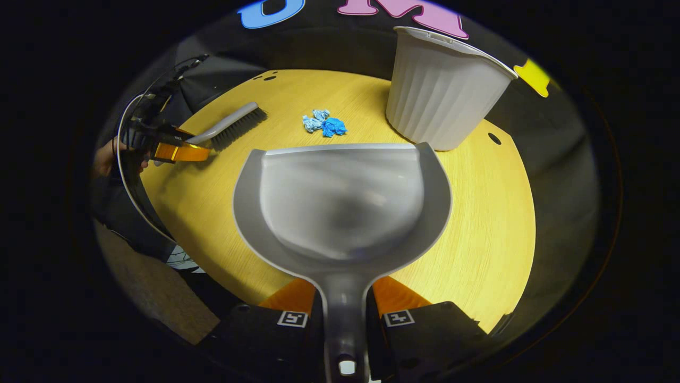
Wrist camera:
I want to know how far pixel (388, 85) is from the camera. Give it in meters. Round it.
Close to 0.44 meters.
What depth does the camera see pixel (269, 170) at in meters? Round it.
0.19 meters or so.
Tell me which of pixel (230, 285) and pixel (255, 237) sits nearer to the lens.
Pixel (255, 237) is in front.
What's the camera depth reading for pixel (439, 164) in meters? Round it.
About 0.15 meters from the camera.
Depth to pixel (355, 222), please. Give it in meters. Round it.
Looks like 0.17 meters.
Pixel (439, 164) from pixel (355, 222), distance in meters? Round it.
approx 0.11 meters
Where along the depth axis is pixel (273, 288), counting from the camera in meters? Round it.
I'd say 0.18 meters.
